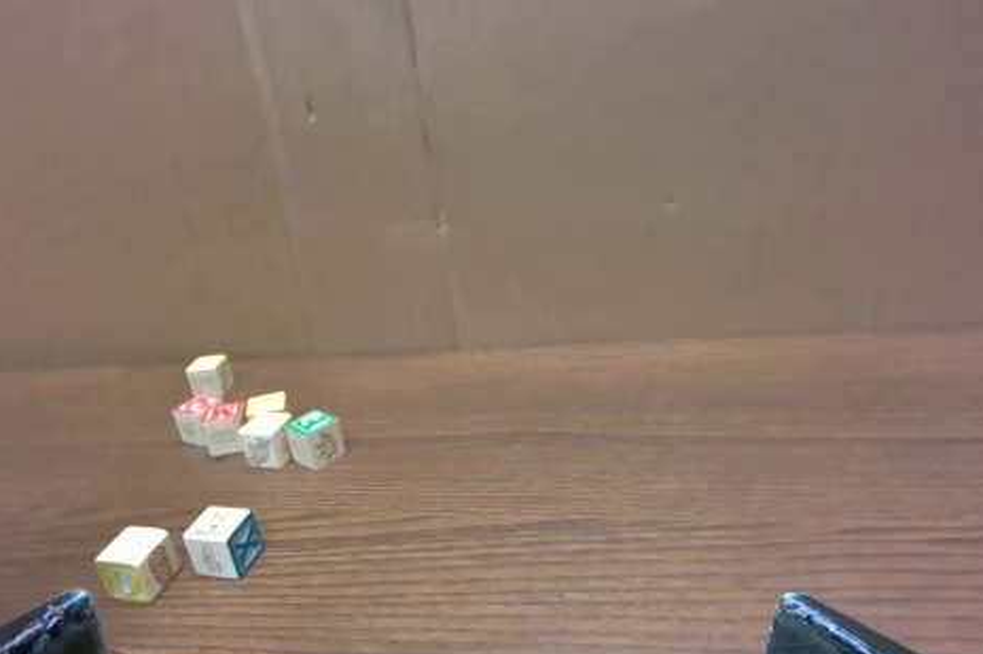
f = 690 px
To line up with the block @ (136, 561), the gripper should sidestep left.
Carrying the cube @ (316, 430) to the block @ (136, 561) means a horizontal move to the left in the frame.
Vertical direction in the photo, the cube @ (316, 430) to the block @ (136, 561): down.
